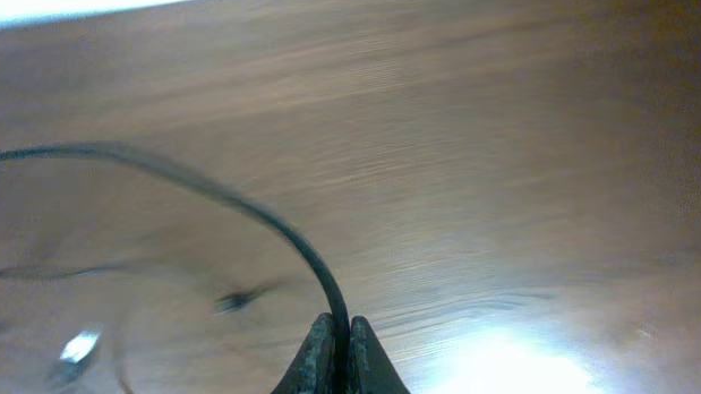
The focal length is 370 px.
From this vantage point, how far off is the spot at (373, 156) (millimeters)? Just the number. 420
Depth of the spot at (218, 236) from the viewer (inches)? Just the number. 15.6
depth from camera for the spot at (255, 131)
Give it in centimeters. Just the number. 41.2
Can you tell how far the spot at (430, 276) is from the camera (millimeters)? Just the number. 410
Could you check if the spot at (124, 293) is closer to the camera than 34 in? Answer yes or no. Yes
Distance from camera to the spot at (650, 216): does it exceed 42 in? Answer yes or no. No
